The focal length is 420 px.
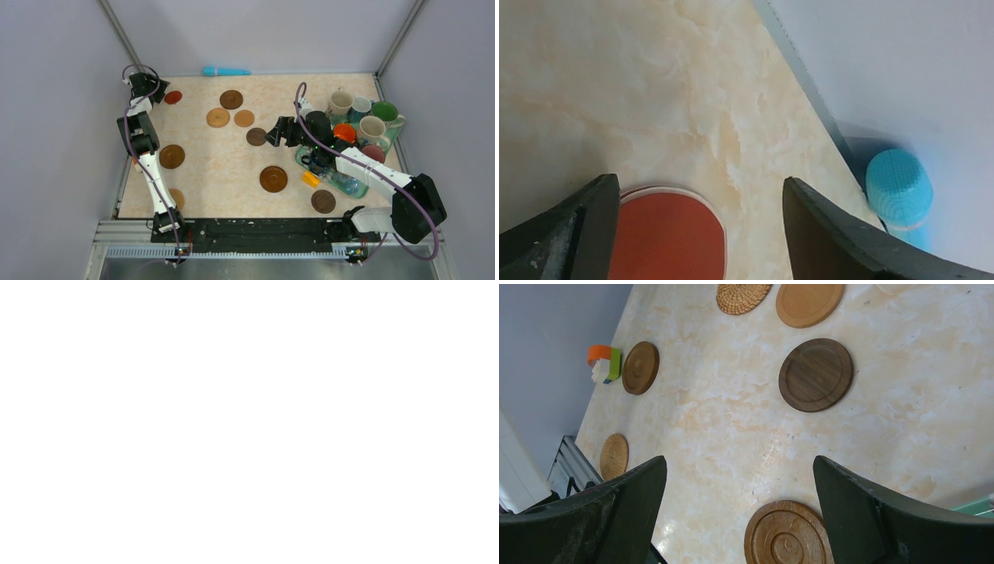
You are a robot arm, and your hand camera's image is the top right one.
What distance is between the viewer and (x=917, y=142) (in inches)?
11.68

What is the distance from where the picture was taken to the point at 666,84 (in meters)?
0.165

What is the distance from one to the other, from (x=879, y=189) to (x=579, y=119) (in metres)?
0.229

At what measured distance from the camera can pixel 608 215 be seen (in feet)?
0.426

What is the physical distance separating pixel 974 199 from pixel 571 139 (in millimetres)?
299

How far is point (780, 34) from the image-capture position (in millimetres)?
230

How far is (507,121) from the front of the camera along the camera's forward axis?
0.118 m

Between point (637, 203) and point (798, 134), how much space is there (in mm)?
118

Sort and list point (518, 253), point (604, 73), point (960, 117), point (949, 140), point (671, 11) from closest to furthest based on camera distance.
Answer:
1. point (518, 253)
2. point (604, 73)
3. point (671, 11)
4. point (960, 117)
5. point (949, 140)

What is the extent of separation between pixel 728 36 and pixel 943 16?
3.87 inches

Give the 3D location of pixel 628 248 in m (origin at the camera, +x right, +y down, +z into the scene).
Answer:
(-0.045, 0.041, 0.157)

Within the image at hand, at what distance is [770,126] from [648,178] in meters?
0.083

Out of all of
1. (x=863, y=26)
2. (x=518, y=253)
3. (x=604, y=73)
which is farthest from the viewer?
(x=863, y=26)

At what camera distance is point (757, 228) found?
227 millimetres

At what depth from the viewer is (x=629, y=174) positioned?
15.6cm

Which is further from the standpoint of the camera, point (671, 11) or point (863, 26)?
point (863, 26)

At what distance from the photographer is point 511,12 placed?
0.115m

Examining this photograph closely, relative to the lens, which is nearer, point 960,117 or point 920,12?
point 920,12

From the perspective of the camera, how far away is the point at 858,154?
333 mm

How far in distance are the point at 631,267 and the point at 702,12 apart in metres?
0.108

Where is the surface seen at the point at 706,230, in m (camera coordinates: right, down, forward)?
(-0.019, 0.041, 0.192)

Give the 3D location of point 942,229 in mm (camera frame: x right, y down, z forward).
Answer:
(171, 79, 395)

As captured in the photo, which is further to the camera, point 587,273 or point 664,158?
point 664,158
